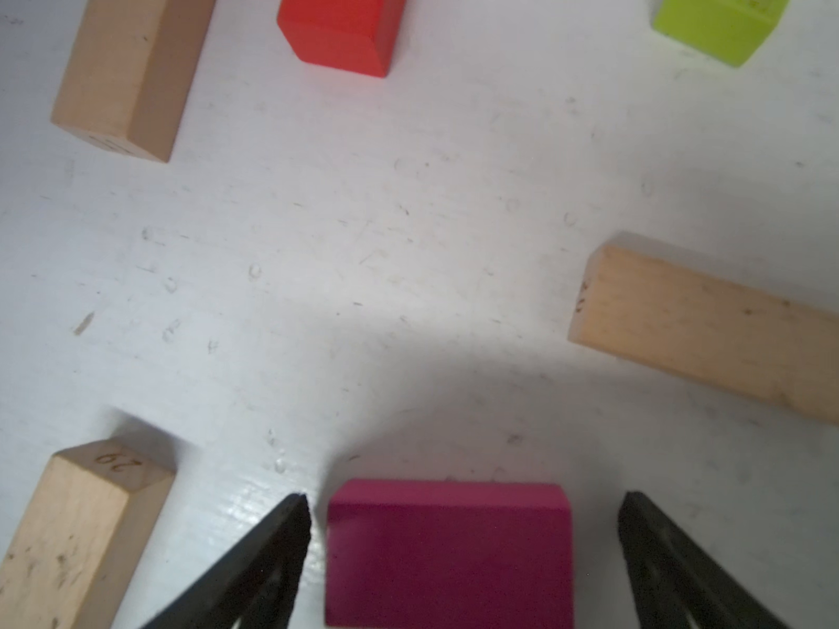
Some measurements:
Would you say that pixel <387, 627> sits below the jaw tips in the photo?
yes
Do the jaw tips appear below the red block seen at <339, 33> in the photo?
yes
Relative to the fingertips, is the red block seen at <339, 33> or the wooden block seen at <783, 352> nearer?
wooden block
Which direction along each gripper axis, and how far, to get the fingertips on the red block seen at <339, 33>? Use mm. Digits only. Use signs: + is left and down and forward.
(36, -109, 58)
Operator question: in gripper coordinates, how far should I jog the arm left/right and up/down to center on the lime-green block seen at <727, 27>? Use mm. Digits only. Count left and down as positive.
(-73, -110)
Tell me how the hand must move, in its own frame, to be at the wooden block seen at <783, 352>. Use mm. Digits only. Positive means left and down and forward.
(-77, -41, 11)
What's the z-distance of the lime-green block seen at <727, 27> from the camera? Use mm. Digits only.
100
